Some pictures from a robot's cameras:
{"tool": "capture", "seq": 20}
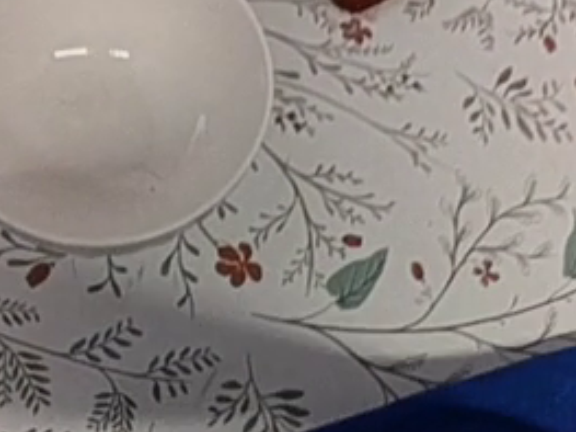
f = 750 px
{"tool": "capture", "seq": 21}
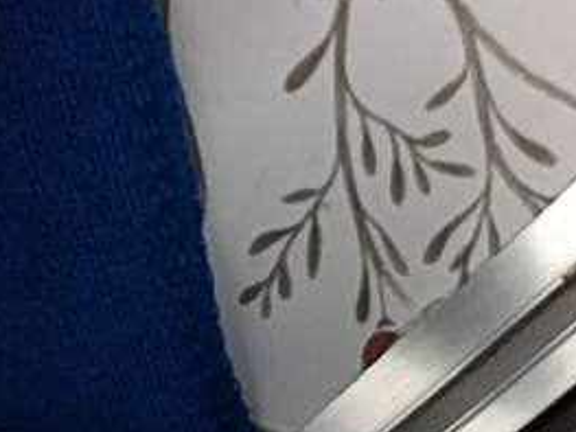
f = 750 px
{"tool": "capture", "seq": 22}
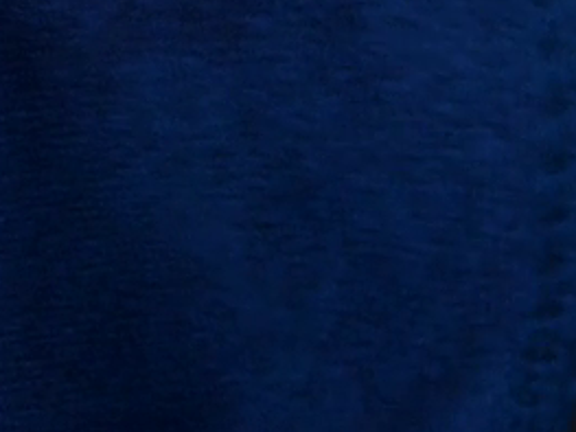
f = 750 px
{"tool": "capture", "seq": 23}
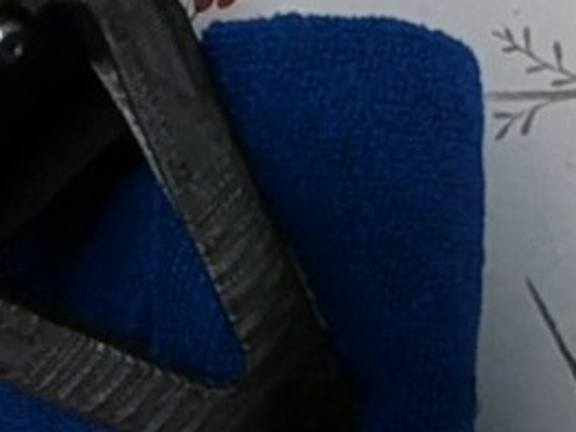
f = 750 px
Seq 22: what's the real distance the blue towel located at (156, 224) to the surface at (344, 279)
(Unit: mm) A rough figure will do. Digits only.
20
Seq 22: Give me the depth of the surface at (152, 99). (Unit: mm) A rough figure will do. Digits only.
71
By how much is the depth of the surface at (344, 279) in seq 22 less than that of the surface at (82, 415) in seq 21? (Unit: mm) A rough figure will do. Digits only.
34
